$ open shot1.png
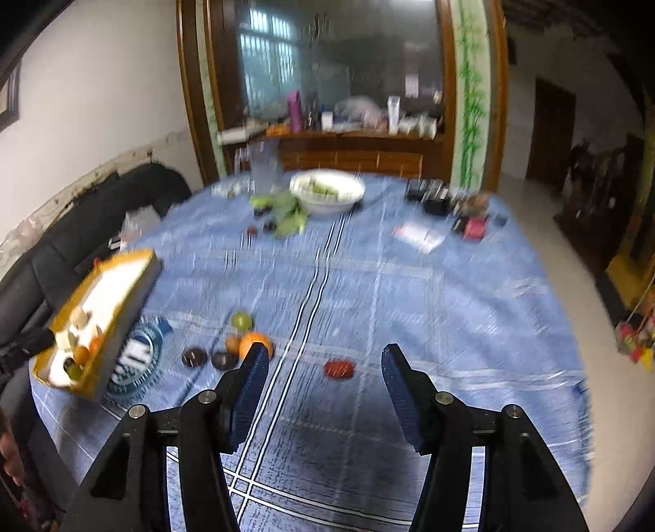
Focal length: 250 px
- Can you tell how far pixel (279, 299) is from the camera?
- 328 mm from the camera.
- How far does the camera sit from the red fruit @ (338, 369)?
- The red fruit @ (338, 369) sits about 229 mm away.
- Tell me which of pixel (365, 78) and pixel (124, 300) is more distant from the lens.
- Farther: pixel (365, 78)
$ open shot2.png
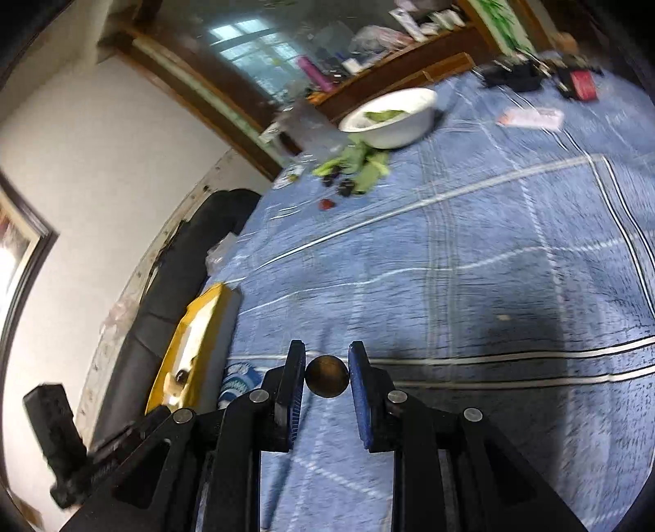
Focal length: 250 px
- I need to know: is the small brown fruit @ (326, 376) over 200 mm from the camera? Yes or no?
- No.
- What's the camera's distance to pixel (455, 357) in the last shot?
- Depth: 128 mm.
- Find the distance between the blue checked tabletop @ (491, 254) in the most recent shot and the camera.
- Its depth is about 143 mm.
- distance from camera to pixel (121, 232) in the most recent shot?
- 1045 mm from the camera.
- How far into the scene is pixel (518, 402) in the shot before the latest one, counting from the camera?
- About 171 mm.
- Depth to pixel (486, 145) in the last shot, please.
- I'd estimate 196 mm.
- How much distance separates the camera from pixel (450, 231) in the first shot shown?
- 432 mm or so.
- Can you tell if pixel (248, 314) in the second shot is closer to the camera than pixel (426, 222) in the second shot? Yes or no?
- No.
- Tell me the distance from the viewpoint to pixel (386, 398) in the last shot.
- It's roughly 76 mm from the lens.
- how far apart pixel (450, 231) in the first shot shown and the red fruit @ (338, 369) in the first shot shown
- Best guess: 355 mm.
